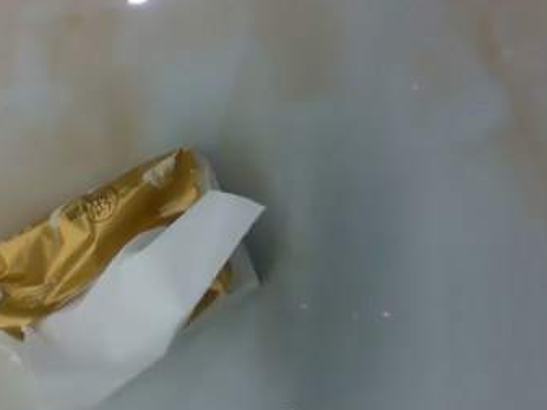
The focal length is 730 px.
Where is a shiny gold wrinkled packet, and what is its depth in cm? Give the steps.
Location: (41, 266)
Edge pixels: (0, 296), (190, 152)
Span in the image = sqrt((190 - 0)^2 + (296 - 152)^2) = 238 px
True span ≈ 13.2 cm
Distance = focal length * true span / span in the image = 730 * 13.2 / 238 = 40.5 cm
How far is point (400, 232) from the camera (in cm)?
43.0
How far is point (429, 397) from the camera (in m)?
0.430
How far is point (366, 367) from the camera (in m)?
0.429
